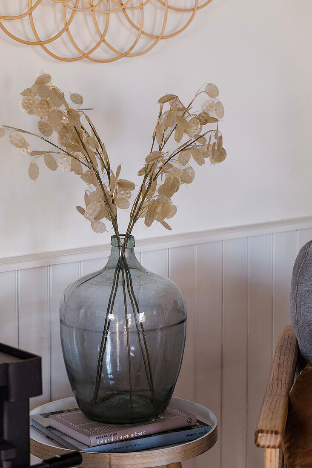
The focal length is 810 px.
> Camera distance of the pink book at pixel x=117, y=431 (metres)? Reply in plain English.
From where the picture was taken, the pink book at pixel x=117, y=431 is about 1.73 m away.
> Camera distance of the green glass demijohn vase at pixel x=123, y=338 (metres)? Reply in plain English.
From where the picture was taken, the green glass demijohn vase at pixel x=123, y=338 is about 1.74 m away.
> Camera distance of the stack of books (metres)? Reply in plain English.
From where the picture was taken, the stack of books is about 1.72 m away.
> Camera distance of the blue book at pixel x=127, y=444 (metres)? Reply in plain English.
From where the picture was taken, the blue book at pixel x=127, y=444 is about 1.71 m away.
